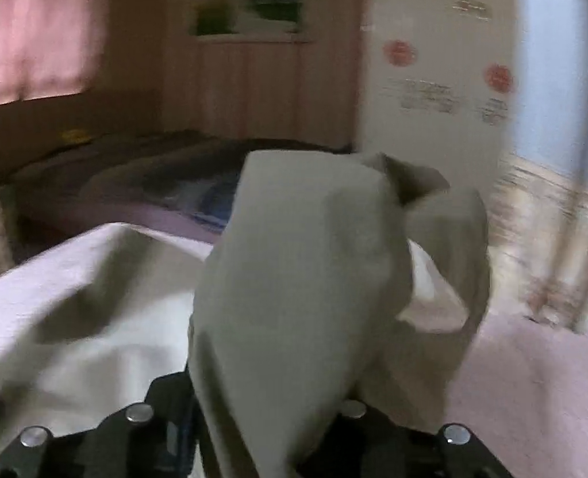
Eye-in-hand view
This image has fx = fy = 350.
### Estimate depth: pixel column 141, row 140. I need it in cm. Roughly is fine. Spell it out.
Two hundred seventy-five centimetres

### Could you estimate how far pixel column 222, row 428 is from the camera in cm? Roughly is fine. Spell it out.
Eight centimetres

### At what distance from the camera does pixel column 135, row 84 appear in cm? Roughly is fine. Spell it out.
Three hundred one centimetres

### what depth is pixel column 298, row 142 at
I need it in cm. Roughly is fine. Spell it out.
Three hundred one centimetres

